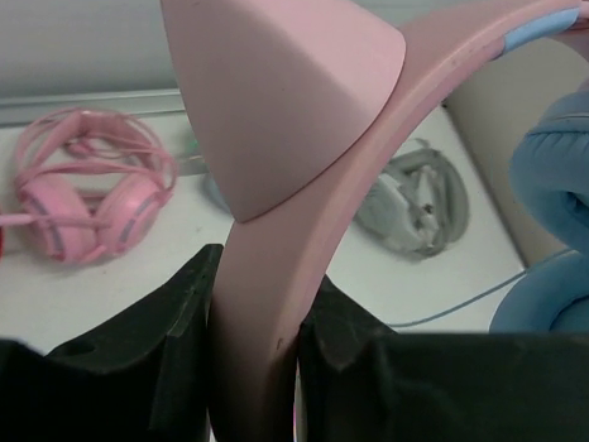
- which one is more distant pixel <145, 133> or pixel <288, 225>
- Pixel <145, 133>
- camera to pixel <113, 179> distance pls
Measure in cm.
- 58.6 centimetres
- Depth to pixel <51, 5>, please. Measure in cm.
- 55.5 centimetres
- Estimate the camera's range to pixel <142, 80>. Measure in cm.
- 72.6 centimetres
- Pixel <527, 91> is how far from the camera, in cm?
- 86.8 centimetres
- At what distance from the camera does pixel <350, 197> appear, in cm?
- 8.3 centimetres
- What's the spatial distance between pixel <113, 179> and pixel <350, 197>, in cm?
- 55.5 centimetres
